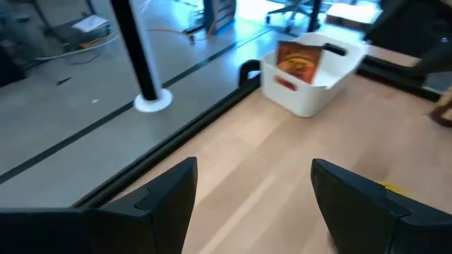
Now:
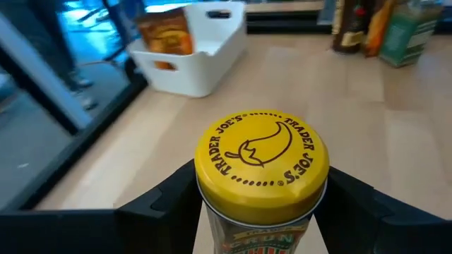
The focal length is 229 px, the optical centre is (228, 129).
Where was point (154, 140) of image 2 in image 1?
[259, 139]
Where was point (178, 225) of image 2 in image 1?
on the gripper
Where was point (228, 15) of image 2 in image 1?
[344, 53]
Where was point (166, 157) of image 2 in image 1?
[268, 157]
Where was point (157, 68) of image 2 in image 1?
[276, 82]
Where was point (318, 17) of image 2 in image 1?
[425, 81]
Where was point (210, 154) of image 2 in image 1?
moved
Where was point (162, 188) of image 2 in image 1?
on the gripper
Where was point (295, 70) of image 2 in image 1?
[389, 123]
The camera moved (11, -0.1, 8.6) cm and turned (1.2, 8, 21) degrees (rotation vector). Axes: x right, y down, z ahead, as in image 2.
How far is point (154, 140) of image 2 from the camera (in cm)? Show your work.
Same point in image 1: (259, 139)
Lens distortion: small
Without the rotation = (259, 139) rotated by (-1.2, -8, -21) degrees = (230, 138)
Disparity in x = 230 − 154 = 76 px
Pixels from centre = 230 − 228 = 2 px
Depth = (focal length × move right − pixels from centre × move ahead) ÷ disparity = (229 × 11 − 2 × 8.6) ÷ 76 = (2519 − 17.2) ÷ 76 = 2501.8 ÷ 76 = 32.9 cm
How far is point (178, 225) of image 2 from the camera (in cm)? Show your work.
Same point in image 1: it moves with the camera, so can't triangulate
Depth by eye ≈ 6.9 cm
